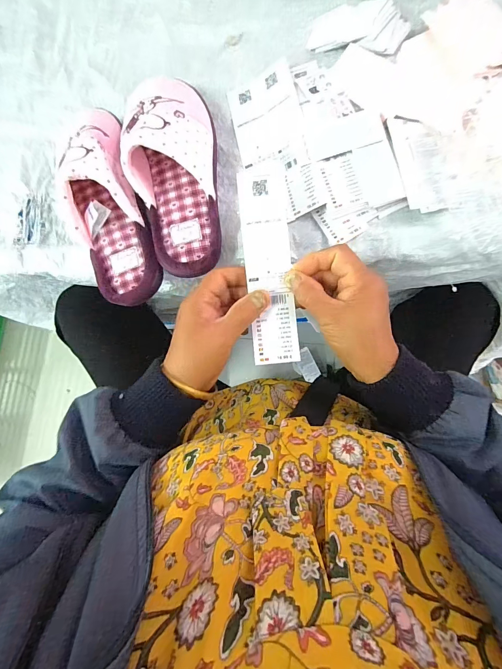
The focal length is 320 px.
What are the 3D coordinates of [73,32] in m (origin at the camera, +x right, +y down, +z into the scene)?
(-0.247, -0.421, 0.446)

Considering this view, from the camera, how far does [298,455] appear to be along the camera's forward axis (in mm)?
239

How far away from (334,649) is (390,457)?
5.53 inches

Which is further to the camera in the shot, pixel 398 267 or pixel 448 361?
pixel 448 361

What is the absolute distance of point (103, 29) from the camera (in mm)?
436

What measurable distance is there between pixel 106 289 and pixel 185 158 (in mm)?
168

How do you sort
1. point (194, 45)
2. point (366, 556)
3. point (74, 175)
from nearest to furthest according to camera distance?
point (366, 556) → point (74, 175) → point (194, 45)

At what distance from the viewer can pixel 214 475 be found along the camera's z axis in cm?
22.4

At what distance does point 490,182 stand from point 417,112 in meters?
0.11

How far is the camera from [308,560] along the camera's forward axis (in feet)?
0.53

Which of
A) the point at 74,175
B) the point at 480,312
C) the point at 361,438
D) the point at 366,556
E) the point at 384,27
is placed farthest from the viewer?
the point at 480,312

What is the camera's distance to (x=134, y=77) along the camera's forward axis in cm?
42.0

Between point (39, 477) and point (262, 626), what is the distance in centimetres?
23.4

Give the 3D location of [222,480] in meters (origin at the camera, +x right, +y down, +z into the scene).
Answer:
(-0.019, 0.100, 0.220)

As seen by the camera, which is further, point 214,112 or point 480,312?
point 480,312

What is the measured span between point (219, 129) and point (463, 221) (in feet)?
0.99

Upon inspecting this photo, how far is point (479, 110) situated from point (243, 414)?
0.40 meters

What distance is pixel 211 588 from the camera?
150 millimetres

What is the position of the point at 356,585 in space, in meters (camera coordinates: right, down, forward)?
(0.050, 0.119, 0.152)

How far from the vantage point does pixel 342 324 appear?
0.29m

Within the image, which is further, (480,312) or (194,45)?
(480,312)

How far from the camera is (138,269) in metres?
0.37

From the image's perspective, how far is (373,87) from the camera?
360mm
